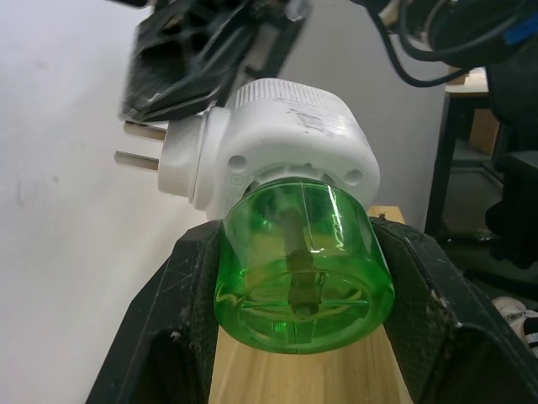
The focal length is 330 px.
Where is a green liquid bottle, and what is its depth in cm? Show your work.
Pixel: (305, 281)
Endpoints: (220, 257), (391, 278)
Span in pixels = sqrt((391 - 220)^2 + (278 - 257)^2) = 172 px
True span: about 4.0 cm
Depth = focal length * true span / span in pixels = 330 * 4.0 / 172 = 7.7 cm
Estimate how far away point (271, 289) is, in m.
0.072
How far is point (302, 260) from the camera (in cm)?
7.0
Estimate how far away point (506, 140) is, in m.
0.898
